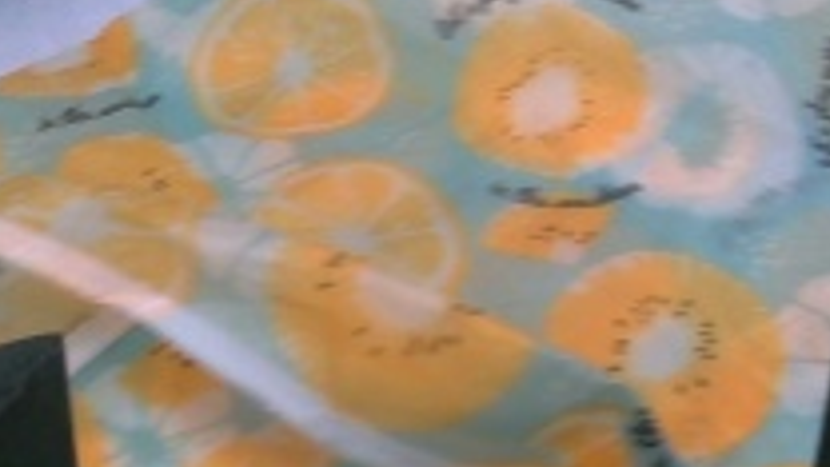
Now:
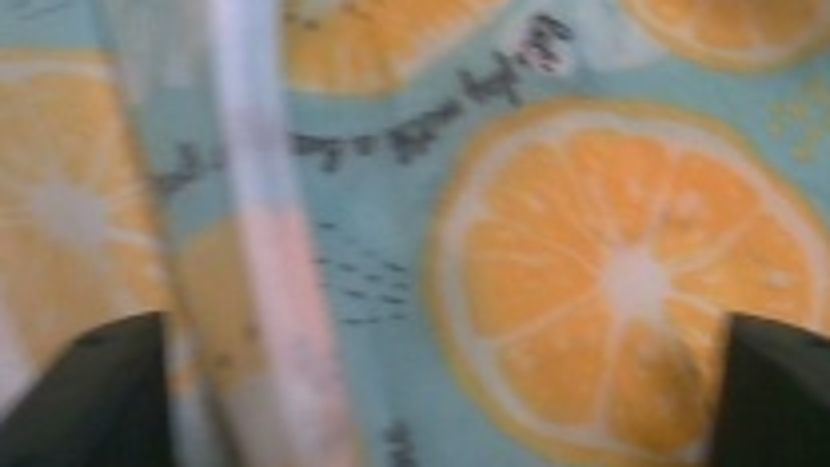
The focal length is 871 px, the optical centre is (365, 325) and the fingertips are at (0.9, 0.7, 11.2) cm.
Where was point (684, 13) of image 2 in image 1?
out of view
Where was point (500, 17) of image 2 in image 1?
out of view
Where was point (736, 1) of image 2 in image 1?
[265, 459]
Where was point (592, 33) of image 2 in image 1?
out of view
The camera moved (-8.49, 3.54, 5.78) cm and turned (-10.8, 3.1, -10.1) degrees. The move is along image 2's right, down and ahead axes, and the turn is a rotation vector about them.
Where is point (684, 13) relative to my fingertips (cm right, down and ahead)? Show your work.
Same point in image 1: out of view, so can't triangulate
Estimated depth ~ 12.3 cm
Right of the camera = (x - centre x) * depth / focal length = (684 - 365) * 12.3 / 871 = 4.5 cm
Down from the camera = (y - centre y) * depth / focal length = (13 - 325) * 12.3 / 871 = -4.4 cm
From the fingertips = (right, down, depth) - fingertips = (4.5, -4.4, 12.3) - (0.9, 0.7, 11.2) = (3.6, -5.1, 1.1) cm
Is that point where the fingertips would close? no
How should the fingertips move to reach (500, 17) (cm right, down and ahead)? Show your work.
Same point in image 1: out of view, so can't triangulate
Estimated depth ~ 12.0 cm
Right of the camera = (x - centre x) * depth / focal length = (500 - 365) * 12.0 / 871 = 1.9 cm
Down from the camera = (y - centre y) * depth / focal length = (17 - 325) * 12.0 / 871 = -4.2 cm
From the fingertips = (right, down, depth) - fingertips = (1.9, -4.2, 12.0) - (0.9, 0.7, 11.2) = (1.0, -4.9, 0.8) cm
Is that point where the fingertips would close? no
